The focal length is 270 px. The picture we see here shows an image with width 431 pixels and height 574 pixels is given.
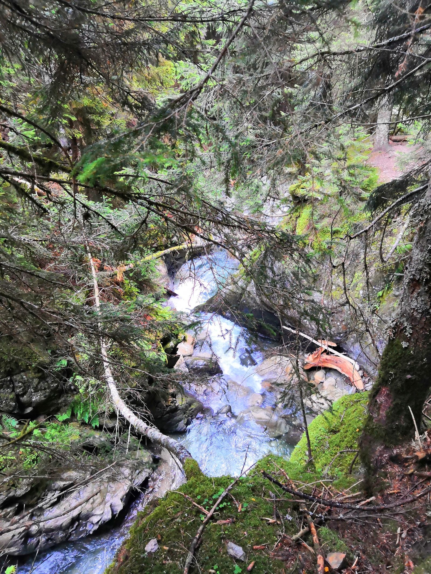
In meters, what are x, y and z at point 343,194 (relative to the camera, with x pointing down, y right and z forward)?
(-1.12, 1.55, 3.32)

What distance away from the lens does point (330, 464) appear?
3.76 m

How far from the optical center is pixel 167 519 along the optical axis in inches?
104

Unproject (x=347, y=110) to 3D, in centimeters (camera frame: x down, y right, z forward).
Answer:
(-175, 131, 271)

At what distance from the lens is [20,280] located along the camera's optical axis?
3.00m

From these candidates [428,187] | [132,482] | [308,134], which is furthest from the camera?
[132,482]

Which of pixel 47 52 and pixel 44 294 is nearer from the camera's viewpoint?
pixel 47 52

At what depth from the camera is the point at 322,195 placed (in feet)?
19.9

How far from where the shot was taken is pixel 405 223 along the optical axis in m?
3.64

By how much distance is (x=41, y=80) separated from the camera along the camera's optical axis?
2689 millimetres

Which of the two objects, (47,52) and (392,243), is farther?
(392,243)

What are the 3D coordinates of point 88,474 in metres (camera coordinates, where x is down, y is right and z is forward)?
(2.43, -1.64, 3.55)

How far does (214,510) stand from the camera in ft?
8.84

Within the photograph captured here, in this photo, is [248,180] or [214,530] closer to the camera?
[214,530]

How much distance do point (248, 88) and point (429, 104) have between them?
2699mm

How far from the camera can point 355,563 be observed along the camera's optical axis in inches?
87.1

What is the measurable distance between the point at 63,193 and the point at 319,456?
20.0ft

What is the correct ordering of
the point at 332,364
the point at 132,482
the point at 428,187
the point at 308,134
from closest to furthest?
the point at 428,187
the point at 308,134
the point at 132,482
the point at 332,364

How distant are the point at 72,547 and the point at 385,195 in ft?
26.5

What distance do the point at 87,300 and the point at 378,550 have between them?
5.47 m

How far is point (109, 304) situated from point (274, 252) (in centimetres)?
252

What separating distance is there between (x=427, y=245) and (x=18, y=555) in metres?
7.86

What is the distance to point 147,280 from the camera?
7340mm
